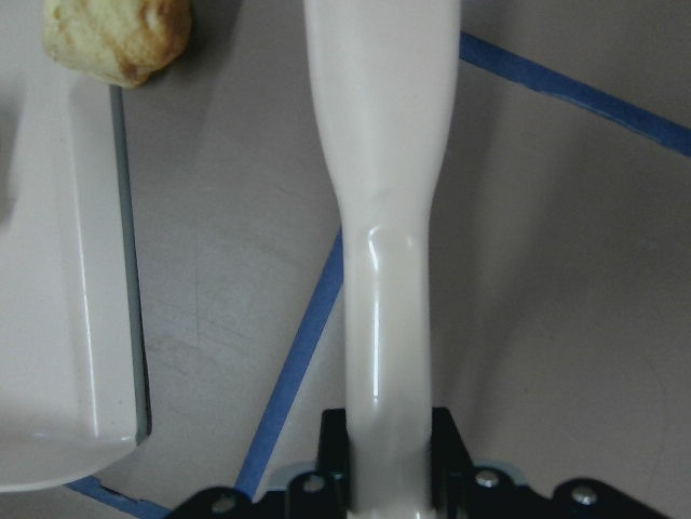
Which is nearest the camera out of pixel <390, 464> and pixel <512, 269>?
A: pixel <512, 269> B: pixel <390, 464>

B: pixel <390, 464>

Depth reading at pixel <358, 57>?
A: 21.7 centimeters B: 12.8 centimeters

B: 12.8 centimeters

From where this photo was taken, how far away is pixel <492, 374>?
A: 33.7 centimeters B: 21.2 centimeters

B: 21.2 centimeters

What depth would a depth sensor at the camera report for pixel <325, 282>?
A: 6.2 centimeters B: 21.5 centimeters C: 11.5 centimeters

B: 21.5 centimeters

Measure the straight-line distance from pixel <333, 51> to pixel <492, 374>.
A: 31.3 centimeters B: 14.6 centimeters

B: 14.6 centimeters

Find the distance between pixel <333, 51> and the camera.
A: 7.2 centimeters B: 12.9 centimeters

B: 12.9 centimeters

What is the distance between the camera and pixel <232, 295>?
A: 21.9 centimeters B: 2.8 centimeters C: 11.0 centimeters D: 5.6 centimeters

A: 21.9 centimeters

